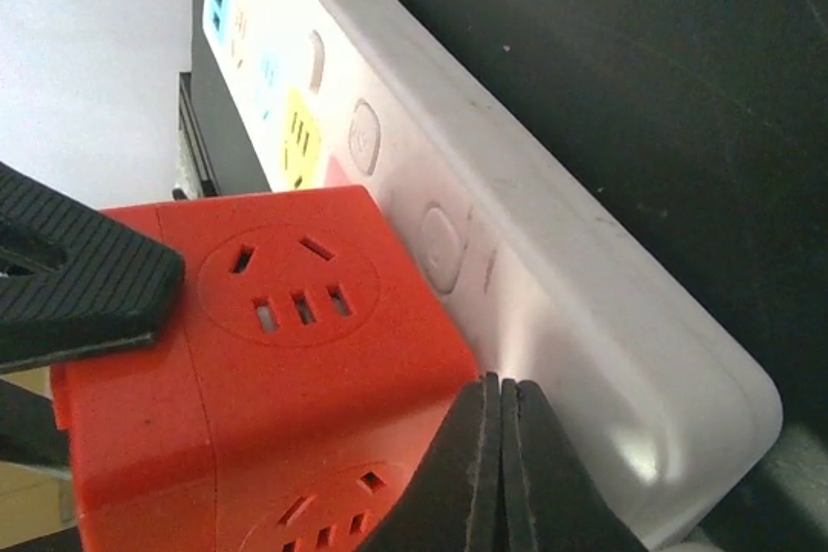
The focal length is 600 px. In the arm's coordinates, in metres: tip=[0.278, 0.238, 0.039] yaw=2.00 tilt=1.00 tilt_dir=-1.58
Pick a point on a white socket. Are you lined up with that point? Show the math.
White socket: pixel (552, 295)
Spot straight below the gripper: (653, 365)
Offset right in the picture ≈ 0.004 m
Offset up in the picture ≈ 0.019 m
Picture right, in the arm's axes = (cos(yaw), sin(yaw)) = (cos(2.00), sin(2.00)) = (-0.416, 0.909)
Picture up, in the arm's axes = (-sin(yaw), cos(yaw)) = (-0.909, -0.416)
Move = offset right × picture right + offset up × picture up = 0.004 × (-0.416, 0.909) + 0.019 × (-0.909, -0.416) = (-0.019, -0.004) m
Goal = tip + move = (0.278, 0.238) + (-0.019, -0.004) = (0.259, 0.234) m
Distance to move = √((-0.019)² + (-0.004)²) = 0.019 m
Lined up (within 0.02 m)? 0.019 < 0.02, so yes
